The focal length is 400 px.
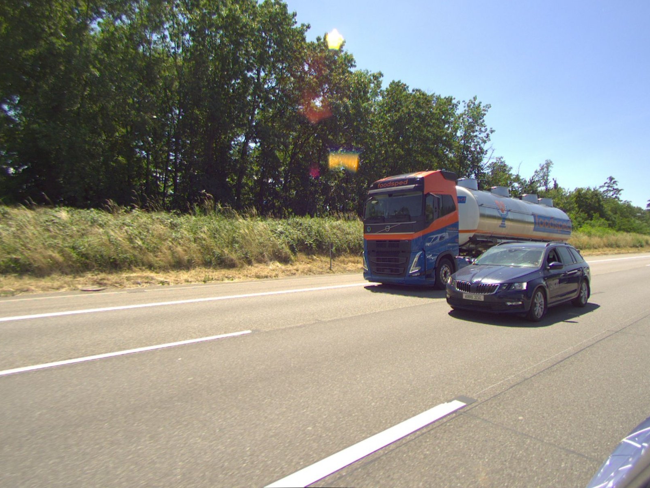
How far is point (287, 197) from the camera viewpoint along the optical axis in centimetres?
3736

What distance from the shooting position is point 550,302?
8.09m

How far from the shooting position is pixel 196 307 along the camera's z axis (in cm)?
880

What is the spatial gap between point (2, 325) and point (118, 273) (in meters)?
6.09

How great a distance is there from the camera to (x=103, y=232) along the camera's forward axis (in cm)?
1396

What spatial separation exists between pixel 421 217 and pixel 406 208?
1.98 metres

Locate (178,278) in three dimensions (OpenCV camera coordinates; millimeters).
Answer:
(-4972, 1131, 13539)

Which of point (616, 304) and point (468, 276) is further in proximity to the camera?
point (616, 304)

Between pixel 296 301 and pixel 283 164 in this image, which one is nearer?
pixel 296 301

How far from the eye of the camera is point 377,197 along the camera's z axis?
1344 cm

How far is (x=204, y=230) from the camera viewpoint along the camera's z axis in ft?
54.7

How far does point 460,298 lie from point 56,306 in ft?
28.8

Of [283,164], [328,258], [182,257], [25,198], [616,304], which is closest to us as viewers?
[616,304]

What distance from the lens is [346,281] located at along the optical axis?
47.7 ft

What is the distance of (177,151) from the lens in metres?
29.4

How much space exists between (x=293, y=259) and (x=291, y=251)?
0.39 metres

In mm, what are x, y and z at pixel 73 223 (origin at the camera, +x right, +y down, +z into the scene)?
(-8927, -705, 14044)

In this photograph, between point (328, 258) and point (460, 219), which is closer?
point (460, 219)

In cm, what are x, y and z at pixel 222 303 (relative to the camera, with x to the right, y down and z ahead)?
(-237, 133, 923)

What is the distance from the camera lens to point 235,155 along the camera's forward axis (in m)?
37.1

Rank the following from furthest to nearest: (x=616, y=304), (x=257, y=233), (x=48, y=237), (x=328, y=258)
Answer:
1. (x=328, y=258)
2. (x=257, y=233)
3. (x=48, y=237)
4. (x=616, y=304)

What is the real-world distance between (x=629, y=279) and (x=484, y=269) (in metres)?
10.8

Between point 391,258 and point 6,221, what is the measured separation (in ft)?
41.9
